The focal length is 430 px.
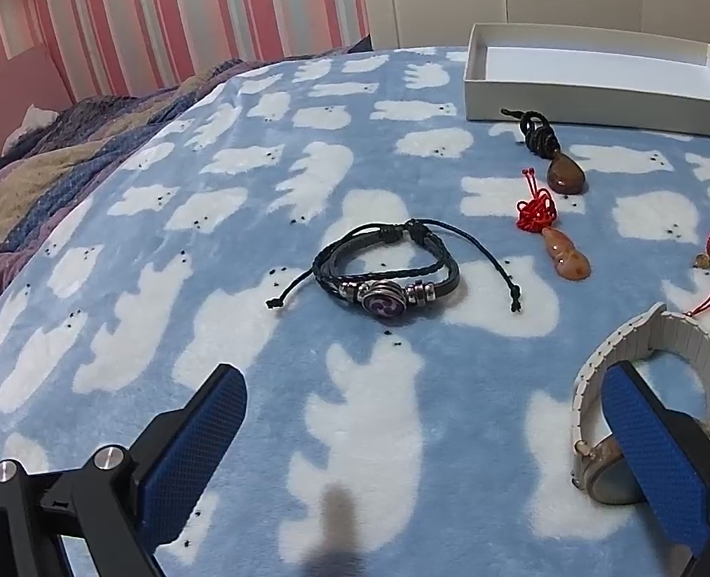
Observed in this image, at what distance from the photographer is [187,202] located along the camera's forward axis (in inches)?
11.96

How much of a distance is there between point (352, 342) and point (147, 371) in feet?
0.343

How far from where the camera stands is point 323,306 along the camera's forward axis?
208 mm

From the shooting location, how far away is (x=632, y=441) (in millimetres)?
84

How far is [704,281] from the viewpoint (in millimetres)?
166

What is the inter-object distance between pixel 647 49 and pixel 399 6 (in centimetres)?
83.8

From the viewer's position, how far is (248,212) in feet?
0.911

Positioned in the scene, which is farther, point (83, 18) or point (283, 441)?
point (83, 18)

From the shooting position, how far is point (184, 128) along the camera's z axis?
43.5cm

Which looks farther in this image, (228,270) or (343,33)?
(343,33)

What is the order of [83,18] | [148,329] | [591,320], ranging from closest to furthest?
[591,320]
[148,329]
[83,18]

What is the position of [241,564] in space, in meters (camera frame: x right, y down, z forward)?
(-0.043, 0.096, 0.126)

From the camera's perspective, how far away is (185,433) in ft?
0.283

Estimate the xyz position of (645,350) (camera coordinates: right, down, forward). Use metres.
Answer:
(0.117, 0.029, 0.147)

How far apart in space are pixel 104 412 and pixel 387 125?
293mm

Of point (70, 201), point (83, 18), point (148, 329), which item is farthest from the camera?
point (83, 18)

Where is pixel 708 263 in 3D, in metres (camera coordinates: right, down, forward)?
(0.184, -0.009, 0.171)

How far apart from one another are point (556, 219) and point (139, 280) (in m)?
0.252

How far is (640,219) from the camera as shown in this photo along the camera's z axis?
20.7 centimetres

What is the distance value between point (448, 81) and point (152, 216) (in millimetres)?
309

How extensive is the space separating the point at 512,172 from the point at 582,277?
103 millimetres

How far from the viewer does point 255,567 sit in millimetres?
125

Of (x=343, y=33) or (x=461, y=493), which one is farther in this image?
(x=343, y=33)
